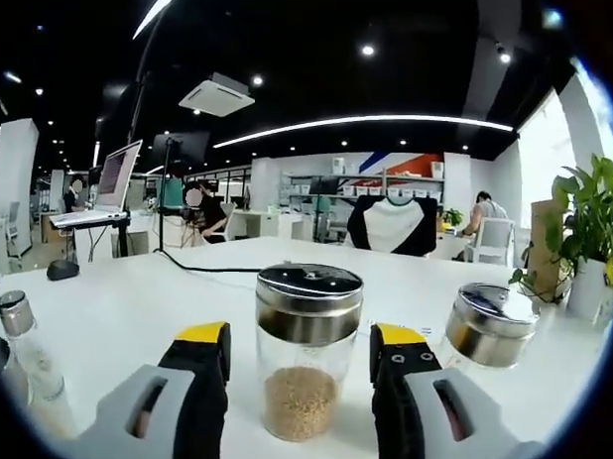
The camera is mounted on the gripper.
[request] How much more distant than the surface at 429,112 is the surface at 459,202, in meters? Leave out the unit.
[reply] 0.71
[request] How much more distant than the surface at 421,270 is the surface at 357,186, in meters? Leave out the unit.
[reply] 4.34
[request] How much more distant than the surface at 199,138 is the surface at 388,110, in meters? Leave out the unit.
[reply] 1.68
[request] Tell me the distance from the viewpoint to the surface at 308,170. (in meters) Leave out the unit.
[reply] 5.39
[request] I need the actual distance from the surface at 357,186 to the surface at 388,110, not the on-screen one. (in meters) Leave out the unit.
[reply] 2.05
